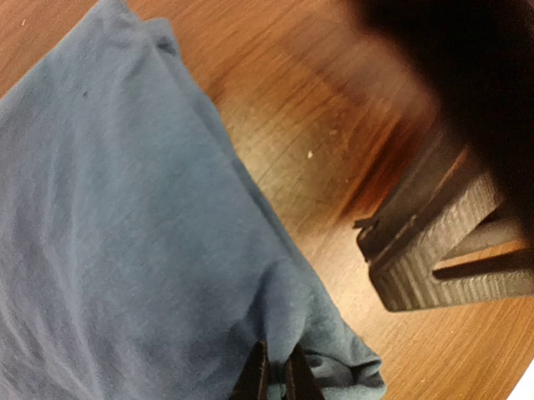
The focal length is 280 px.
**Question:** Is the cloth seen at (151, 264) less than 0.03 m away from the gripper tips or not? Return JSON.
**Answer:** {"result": false}

